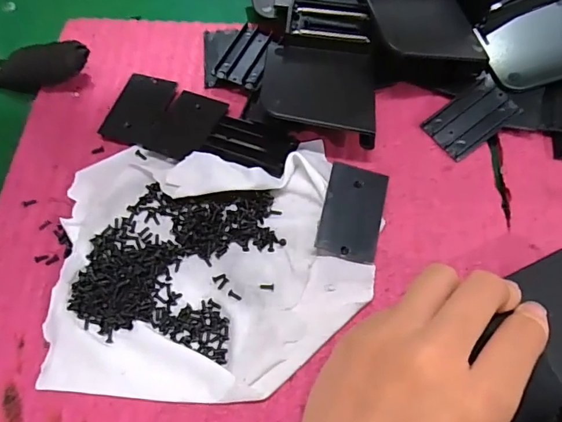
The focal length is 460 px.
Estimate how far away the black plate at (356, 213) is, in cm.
27.7
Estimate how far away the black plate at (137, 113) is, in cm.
31.9
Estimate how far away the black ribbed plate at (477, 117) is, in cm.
30.7
